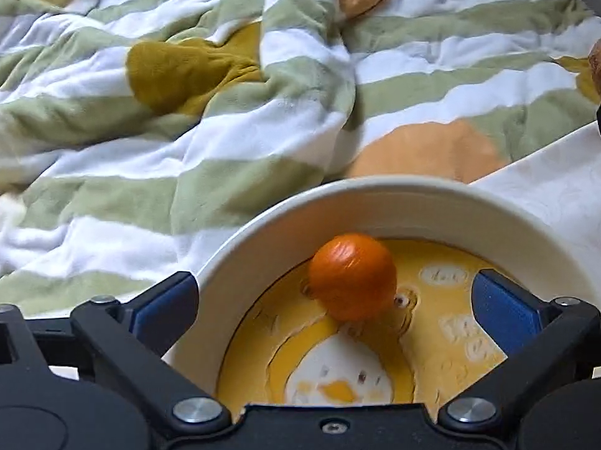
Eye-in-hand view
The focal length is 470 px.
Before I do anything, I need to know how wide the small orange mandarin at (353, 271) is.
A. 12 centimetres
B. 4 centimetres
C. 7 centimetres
B
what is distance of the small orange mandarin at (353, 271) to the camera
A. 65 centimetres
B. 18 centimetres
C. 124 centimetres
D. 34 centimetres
B
